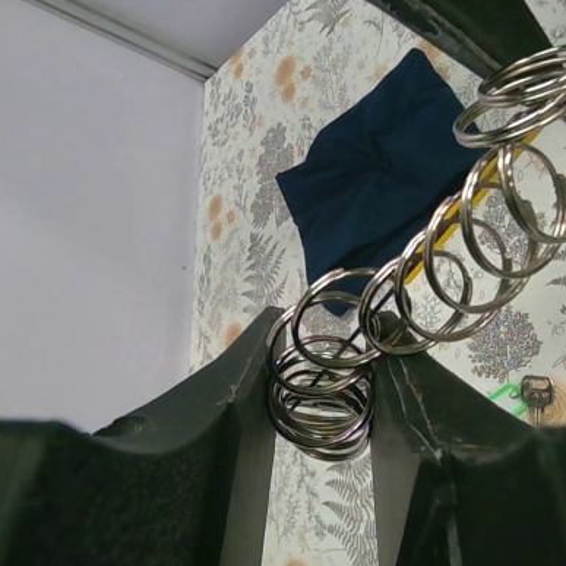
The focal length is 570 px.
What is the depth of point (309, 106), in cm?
70.9
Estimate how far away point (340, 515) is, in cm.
51.6
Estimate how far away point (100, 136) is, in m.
0.838
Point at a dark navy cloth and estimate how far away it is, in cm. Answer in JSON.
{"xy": [373, 176], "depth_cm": 54.2}
